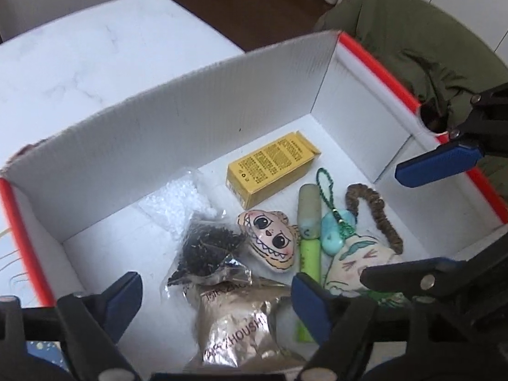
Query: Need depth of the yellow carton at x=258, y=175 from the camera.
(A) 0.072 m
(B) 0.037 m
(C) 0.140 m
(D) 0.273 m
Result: D
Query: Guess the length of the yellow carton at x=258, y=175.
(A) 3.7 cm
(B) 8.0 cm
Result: B
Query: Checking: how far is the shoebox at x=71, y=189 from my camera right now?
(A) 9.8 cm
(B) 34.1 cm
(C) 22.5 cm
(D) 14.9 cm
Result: C
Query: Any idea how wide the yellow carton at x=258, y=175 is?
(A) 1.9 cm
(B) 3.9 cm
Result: B
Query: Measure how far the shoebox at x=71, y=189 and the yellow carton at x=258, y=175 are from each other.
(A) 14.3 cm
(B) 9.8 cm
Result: A
